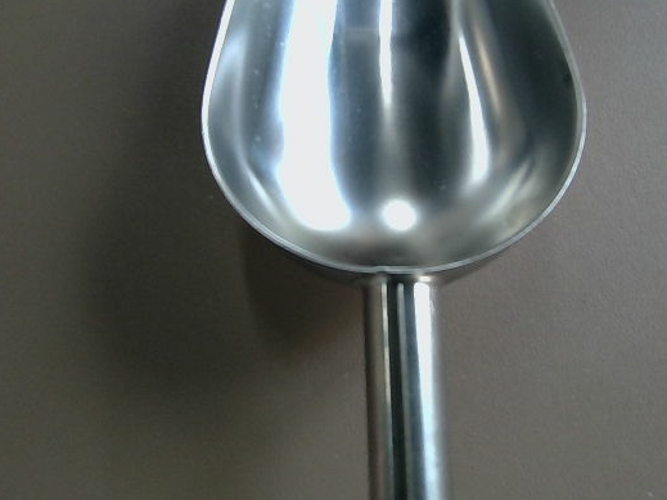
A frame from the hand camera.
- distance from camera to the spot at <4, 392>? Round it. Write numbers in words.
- Seven inches
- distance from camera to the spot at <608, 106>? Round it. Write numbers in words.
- Seven inches
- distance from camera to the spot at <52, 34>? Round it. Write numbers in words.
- Eight inches
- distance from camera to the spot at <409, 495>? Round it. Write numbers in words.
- Four inches
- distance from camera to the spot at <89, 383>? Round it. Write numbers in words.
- Seven inches
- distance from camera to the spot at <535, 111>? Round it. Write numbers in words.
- Six inches
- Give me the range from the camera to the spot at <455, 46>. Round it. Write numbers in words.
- Six inches
